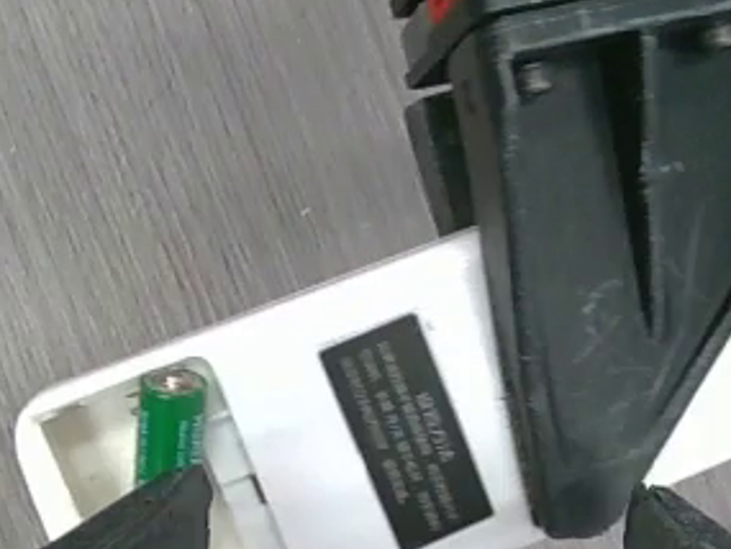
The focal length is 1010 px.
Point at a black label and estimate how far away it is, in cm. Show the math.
Pixel: (386, 378)
Opposite edges: (367, 334), (447, 534)
Apparent size = √((447 − 367)² + (534 − 334)²) = 215 px
Real size ≈ 3.6 cm
Depth = focal length × real size / apparent size = 1010 × 3.6 / 215 = 16.9 cm
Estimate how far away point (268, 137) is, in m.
0.37
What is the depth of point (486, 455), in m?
0.17
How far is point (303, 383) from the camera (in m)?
0.16
